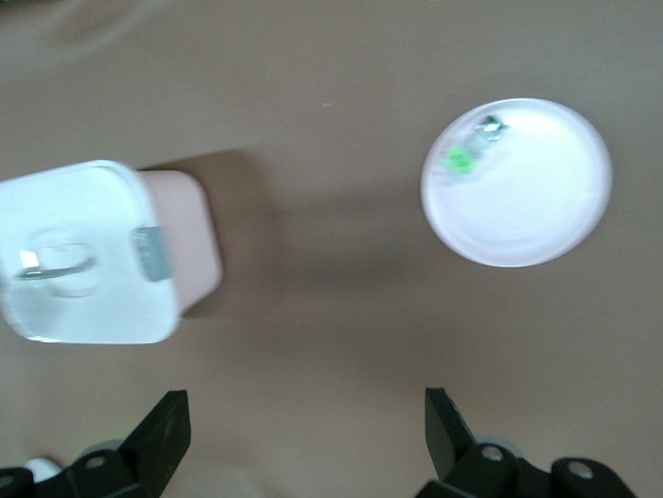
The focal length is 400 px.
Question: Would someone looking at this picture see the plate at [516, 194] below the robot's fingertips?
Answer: No.

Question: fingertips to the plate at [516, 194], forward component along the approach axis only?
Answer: 0.297 m along the approach axis.

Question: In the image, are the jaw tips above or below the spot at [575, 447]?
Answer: The jaw tips appear above the spot at [575, 447] in the image.

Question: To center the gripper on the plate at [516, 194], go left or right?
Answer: Right for the plate at [516, 194].

